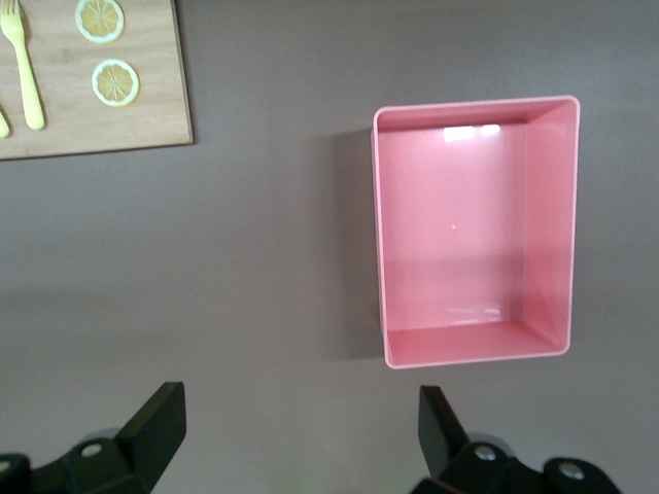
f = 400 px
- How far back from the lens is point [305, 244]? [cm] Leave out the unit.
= 58.0
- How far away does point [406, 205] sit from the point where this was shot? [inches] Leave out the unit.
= 22.6
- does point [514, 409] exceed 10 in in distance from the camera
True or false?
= True
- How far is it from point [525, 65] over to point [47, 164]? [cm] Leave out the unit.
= 67.5
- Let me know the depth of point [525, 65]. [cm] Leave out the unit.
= 54.3
